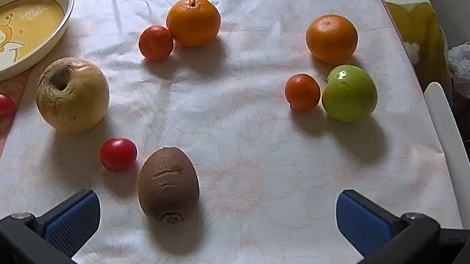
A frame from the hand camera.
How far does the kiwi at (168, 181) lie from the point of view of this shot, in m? 0.284
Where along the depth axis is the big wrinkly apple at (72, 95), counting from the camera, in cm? 31.3
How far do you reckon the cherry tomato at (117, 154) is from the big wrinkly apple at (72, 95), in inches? 2.6
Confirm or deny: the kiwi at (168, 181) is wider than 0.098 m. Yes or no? No
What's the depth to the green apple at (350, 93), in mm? 328
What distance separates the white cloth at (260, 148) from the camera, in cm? 34.3
